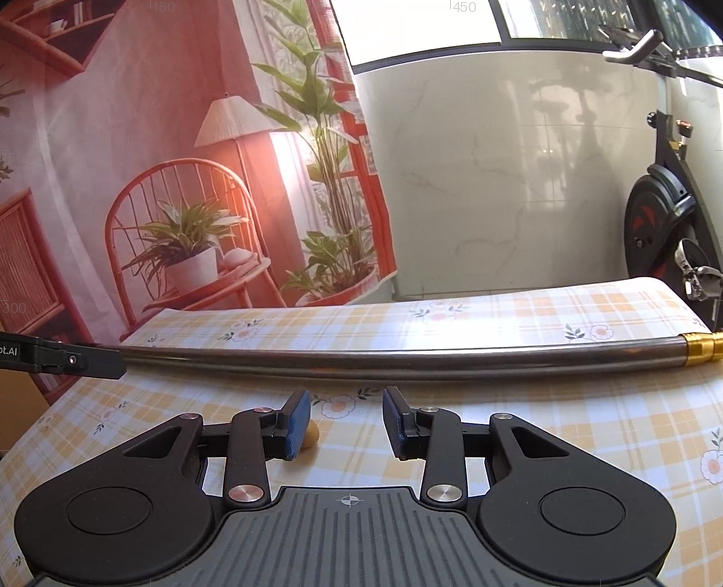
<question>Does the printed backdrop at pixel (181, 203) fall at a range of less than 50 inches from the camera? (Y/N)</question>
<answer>Y</answer>
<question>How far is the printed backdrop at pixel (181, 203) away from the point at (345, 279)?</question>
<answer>approx. 22.9 inches</answer>
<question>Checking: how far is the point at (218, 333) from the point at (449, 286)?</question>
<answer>approx. 43.6 inches</answer>
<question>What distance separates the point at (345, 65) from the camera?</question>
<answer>approx. 36.2 inches</answer>
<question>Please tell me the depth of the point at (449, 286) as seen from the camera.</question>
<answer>approx. 54.6 inches</answer>
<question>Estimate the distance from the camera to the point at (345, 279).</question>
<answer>approx. 44.0 inches</answer>
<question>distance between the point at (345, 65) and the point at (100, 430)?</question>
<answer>approx. 47.5 inches</answer>
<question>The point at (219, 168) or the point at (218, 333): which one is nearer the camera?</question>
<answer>the point at (218, 333)</answer>
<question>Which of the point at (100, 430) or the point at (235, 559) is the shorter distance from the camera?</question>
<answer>the point at (235, 559)</answer>
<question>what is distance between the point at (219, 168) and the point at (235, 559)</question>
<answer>approx. 35.1 inches</answer>
